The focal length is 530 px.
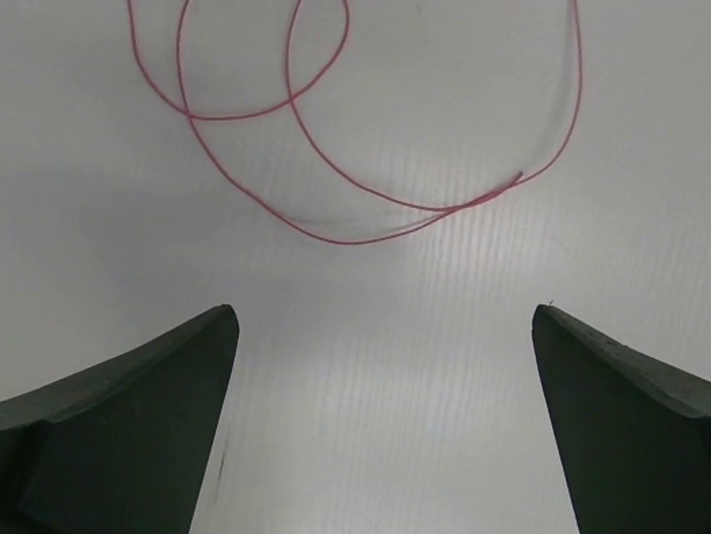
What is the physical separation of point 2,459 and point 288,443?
0.199 meters

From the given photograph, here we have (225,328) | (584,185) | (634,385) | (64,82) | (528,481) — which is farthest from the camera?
(528,481)

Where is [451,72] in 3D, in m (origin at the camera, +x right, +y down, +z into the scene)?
(0.043, -0.087, 0.234)

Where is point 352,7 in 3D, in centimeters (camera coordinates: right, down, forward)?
(-0.1, -11.1, 22.6)

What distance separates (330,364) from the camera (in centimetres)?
24.9

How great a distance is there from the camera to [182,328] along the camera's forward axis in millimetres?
124

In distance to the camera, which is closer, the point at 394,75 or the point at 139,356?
the point at 139,356

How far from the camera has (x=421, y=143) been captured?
0.779 feet

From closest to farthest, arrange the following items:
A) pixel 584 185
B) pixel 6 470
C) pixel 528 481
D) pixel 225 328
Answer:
pixel 6 470
pixel 225 328
pixel 584 185
pixel 528 481

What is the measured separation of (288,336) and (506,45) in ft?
0.540

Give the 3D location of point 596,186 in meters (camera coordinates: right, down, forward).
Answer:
(0.116, -0.039, 0.248)

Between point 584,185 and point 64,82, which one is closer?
point 64,82

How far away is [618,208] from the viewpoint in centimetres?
25.1

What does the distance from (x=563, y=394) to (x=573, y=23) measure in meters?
0.188

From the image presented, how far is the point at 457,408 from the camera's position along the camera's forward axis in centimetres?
25.8

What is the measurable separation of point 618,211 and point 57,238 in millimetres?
254

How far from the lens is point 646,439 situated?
82 mm

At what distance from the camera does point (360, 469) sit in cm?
25.8

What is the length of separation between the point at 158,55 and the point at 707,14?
253 mm

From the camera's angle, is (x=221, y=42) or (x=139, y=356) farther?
(x=221, y=42)

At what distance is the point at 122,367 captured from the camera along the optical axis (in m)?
0.100

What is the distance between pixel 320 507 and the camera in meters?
0.260

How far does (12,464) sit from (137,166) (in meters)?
0.183
